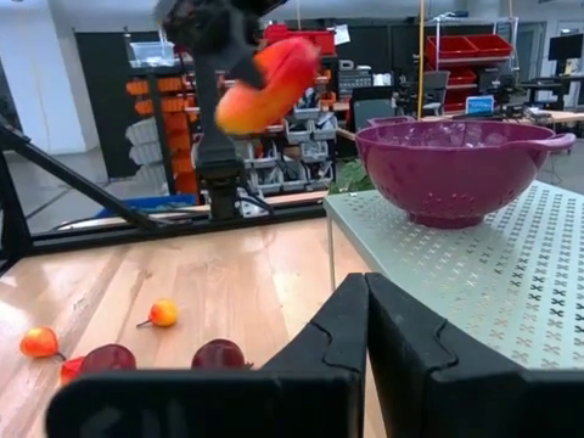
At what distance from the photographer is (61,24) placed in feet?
15.541

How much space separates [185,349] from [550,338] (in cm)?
36.5

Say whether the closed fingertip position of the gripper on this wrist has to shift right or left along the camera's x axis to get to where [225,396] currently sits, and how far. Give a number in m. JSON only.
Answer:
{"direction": "left", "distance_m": 0.026}

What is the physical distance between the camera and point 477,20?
505.1 cm

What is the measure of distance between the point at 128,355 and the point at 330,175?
224.0 cm

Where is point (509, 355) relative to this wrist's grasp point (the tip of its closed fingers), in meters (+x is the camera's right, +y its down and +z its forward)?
(0.075, 0.040, 0.056)

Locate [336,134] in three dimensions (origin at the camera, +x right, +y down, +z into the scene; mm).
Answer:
(294, -554, 2576)

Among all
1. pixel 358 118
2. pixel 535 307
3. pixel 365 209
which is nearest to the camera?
pixel 535 307

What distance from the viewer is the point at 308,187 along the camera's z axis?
2492mm

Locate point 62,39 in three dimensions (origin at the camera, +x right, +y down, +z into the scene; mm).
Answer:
(-2647, -2080, 4785)

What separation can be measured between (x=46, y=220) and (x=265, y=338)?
3358 mm

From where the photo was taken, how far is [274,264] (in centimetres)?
61.9

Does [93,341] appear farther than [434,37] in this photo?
No

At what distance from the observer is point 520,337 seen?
17.4 centimetres

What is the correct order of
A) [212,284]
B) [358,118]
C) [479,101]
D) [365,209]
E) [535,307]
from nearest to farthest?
[535,307] < [365,209] < [212,284] < [358,118] < [479,101]

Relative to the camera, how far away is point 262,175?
8.281ft

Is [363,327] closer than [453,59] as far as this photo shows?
Yes

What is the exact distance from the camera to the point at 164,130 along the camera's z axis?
2.681 meters

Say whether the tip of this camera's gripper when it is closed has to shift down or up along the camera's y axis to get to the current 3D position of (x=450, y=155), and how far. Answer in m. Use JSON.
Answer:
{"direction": "up", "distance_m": 0.060}

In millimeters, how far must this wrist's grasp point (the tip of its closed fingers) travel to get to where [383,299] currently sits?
24

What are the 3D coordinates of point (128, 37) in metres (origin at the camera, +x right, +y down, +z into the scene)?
(-1.463, -1.635, 3.667)

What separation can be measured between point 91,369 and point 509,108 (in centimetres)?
316.5

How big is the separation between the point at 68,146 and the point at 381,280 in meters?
5.745

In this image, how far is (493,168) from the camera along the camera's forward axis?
241 millimetres

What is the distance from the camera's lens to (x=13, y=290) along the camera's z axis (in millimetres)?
618

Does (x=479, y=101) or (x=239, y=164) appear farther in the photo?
(x=479, y=101)

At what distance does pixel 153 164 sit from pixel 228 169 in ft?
7.444
